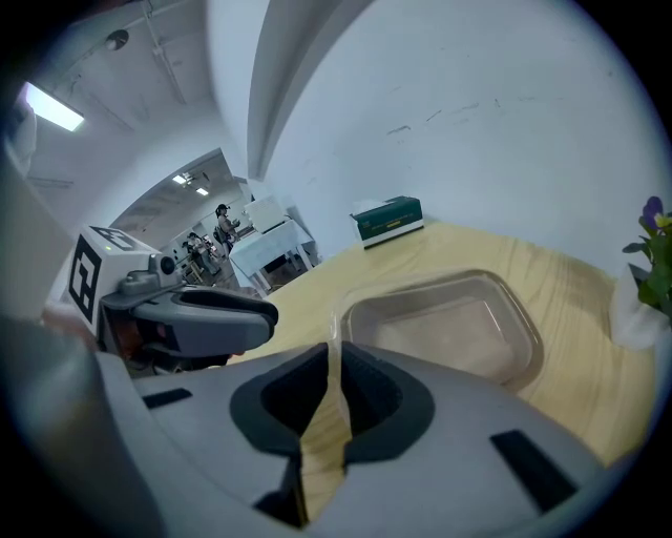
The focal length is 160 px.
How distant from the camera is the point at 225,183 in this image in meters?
3.47

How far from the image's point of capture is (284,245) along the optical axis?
51.26 inches

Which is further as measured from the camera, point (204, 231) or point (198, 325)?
point (204, 231)

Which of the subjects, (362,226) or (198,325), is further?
(362,226)

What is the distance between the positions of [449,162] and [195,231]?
17.625 feet

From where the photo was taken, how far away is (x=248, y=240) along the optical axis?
1.32 meters

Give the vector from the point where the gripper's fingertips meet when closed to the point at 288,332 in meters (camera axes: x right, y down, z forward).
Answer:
(-0.071, 0.055, 0.138)

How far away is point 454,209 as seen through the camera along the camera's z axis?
0.31m

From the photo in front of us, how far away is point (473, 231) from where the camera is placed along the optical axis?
267 mm

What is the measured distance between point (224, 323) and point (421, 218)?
0.40 meters

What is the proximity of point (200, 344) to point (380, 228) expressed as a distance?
353mm

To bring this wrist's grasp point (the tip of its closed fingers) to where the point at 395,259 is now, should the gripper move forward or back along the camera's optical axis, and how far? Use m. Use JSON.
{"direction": "forward", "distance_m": 0.192}

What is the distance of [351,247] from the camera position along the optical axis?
1.340ft

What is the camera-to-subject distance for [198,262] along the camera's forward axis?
3.61 metres

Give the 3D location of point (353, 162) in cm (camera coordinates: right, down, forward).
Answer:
(6.3, -36.8, 50.0)

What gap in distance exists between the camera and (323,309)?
10.27 inches

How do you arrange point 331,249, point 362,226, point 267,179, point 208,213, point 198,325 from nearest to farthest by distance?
point 198,325, point 362,226, point 331,249, point 267,179, point 208,213

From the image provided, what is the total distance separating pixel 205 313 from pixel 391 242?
0.35 meters

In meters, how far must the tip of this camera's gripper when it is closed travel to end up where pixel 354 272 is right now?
0.22

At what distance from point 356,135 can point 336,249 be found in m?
0.73

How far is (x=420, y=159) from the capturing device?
31.1 cm

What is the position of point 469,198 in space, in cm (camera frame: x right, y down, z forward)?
(28.8, -14.7, 26.4)

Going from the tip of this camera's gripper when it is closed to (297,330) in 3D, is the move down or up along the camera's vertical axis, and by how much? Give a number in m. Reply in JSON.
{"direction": "down", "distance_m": 0.050}

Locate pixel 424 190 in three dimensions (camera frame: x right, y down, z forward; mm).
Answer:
(227, -194, 351)

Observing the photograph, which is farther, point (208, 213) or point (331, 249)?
point (208, 213)

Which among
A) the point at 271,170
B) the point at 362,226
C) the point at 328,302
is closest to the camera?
the point at 328,302

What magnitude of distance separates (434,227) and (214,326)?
0.42m
